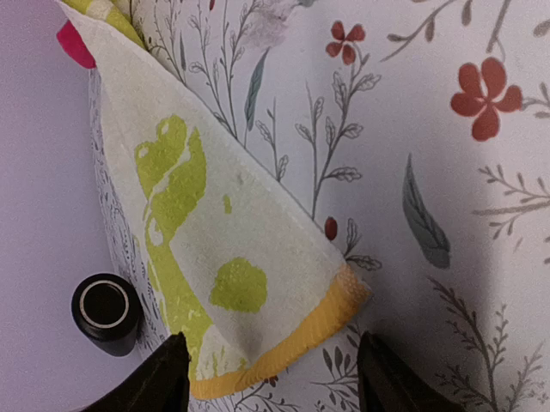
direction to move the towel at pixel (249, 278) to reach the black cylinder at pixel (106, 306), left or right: left
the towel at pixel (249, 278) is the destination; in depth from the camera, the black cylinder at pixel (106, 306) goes closer
